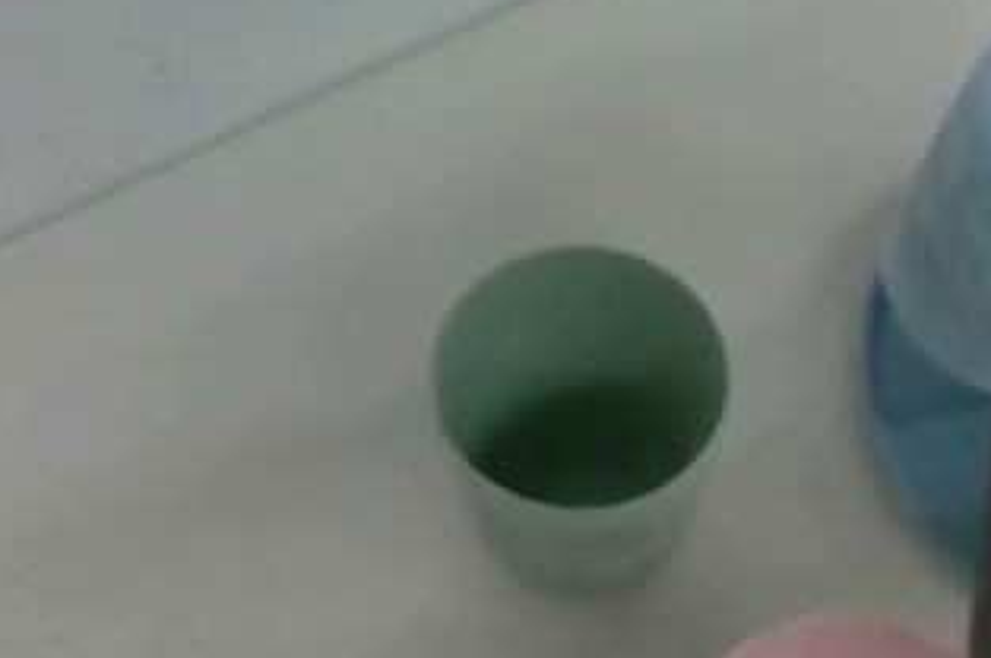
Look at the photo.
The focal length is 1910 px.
The cup @ (577,355) lies at roughly 55.9 cm from the camera.
For the cup @ (577,355), the width is 7.6 cm.
